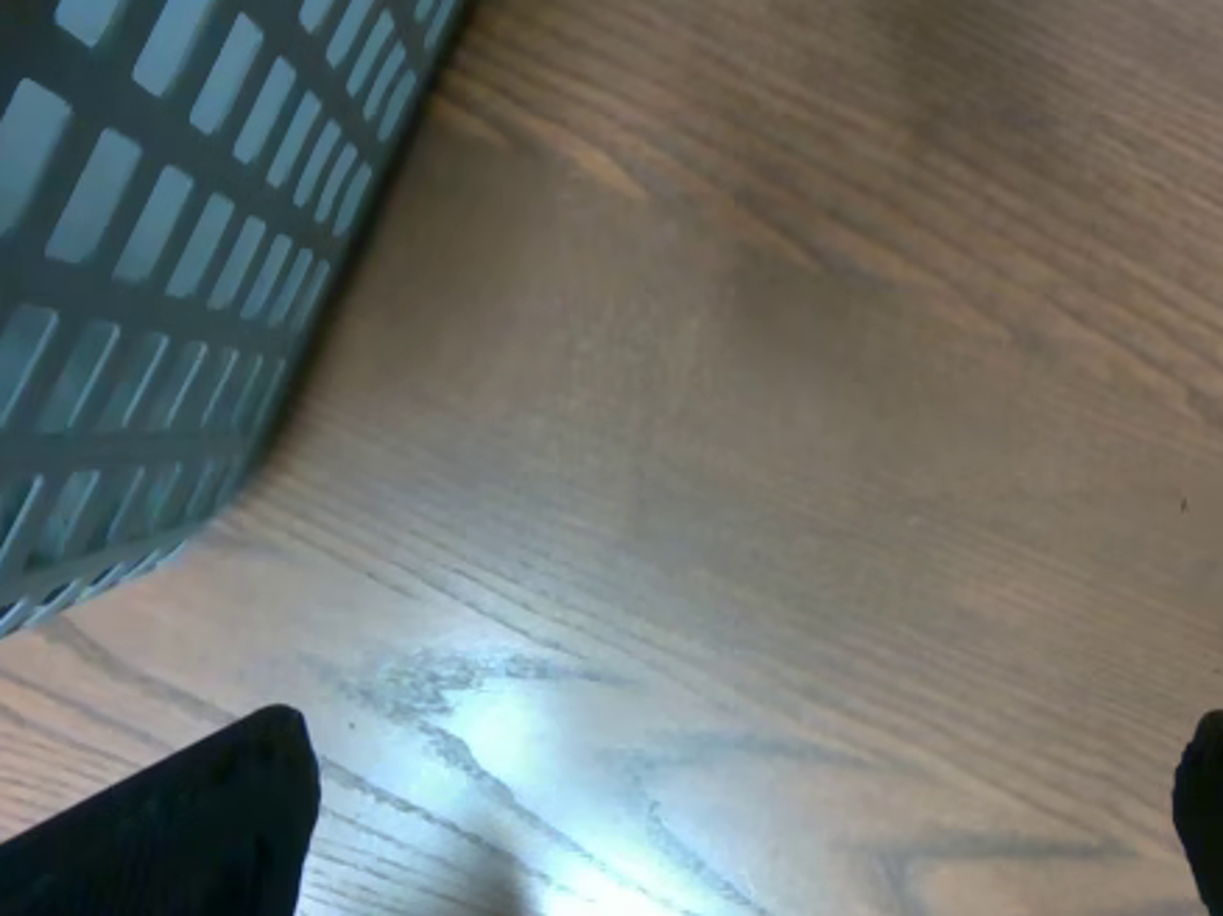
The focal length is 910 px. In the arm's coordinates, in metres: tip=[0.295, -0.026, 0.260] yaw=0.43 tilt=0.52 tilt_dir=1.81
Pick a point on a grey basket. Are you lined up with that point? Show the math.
Grey basket: at (129, 93)
Where the gripper would land: (663, 557)
Gap right in the image ≈ -0.111 m
Gap up in the image ≈ 0.104 m
Image right, in the arm's axes = (cos(yaw), sin(yaw)) = (cos(0.43), sin(0.43)) = (0.909, 0.417)
Image up, in the arm's axes = (-sin(yaw), cos(yaw)) = (-0.417, 0.909)
Move = gap right × image right + gap up × image up = -0.111 × (0.909, 0.417) + 0.104 × (-0.417, 0.909) = (-0.144, 0.048) m
Target = tip + move = (0.295, -0.026) + (-0.144, 0.048) = (0.151, 0.022) m
Distance to move = √((-0.144)² + 0.048²) = 0.152 m
Lined up (within 0.02 m)? 0.152 ≥ 0.02, so no
